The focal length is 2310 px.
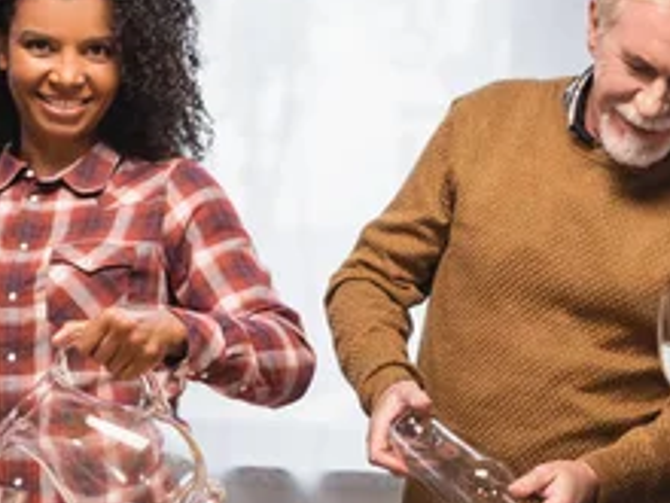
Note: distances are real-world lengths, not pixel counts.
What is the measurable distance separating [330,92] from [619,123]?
4.42ft

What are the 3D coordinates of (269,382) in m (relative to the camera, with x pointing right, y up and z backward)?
(-0.06, -0.13, -2.23)

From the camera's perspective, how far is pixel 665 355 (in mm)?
1874

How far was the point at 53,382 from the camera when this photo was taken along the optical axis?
1.88 meters

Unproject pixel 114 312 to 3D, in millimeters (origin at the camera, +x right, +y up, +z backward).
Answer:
(-192, -53, -2002)

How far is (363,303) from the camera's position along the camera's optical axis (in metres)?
2.31

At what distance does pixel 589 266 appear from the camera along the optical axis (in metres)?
2.24

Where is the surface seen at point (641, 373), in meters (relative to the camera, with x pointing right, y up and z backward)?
(0.30, -0.12, -2.25)

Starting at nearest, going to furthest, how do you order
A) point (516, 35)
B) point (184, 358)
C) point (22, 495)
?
point (22, 495) → point (184, 358) → point (516, 35)

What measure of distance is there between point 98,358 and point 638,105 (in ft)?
1.84

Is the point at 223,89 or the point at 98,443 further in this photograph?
the point at 223,89

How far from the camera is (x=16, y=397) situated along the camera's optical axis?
2.23 meters

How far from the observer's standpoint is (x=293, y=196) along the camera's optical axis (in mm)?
3527

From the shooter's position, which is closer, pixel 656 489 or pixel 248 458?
pixel 656 489

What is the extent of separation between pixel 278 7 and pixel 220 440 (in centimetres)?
67

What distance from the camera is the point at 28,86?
7.41 ft

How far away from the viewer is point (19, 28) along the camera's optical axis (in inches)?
89.8

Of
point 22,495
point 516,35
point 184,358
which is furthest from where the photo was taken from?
point 516,35

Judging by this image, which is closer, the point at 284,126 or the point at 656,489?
the point at 656,489

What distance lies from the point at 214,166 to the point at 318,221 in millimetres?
181

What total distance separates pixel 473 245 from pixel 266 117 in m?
1.28

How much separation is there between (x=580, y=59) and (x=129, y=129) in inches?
49.1

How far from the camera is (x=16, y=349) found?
223cm
